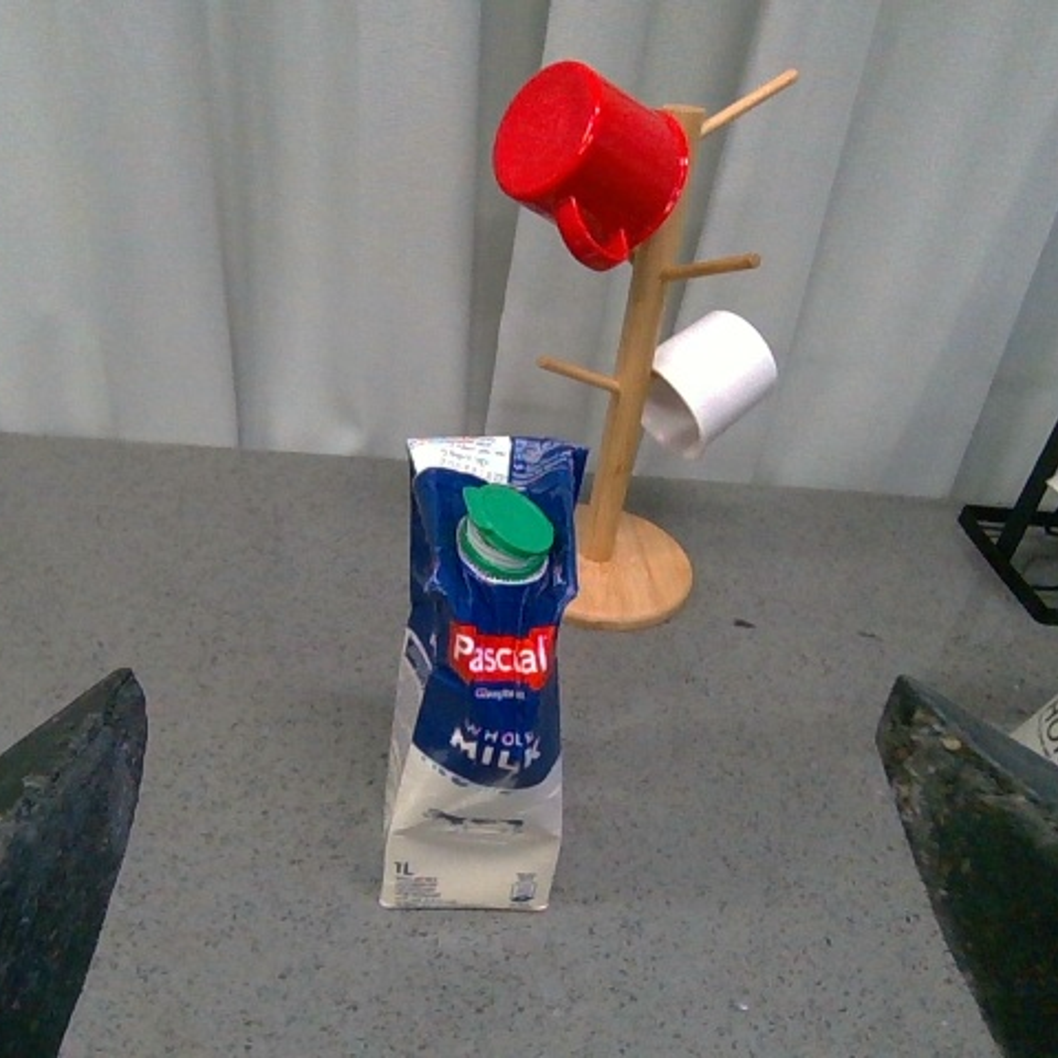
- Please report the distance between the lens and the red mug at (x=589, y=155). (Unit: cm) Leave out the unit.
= 39.1
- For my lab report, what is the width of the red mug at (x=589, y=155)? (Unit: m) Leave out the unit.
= 0.092
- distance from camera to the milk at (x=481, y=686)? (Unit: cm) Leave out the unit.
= 28.8
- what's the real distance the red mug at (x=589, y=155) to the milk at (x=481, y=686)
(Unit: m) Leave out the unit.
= 0.249
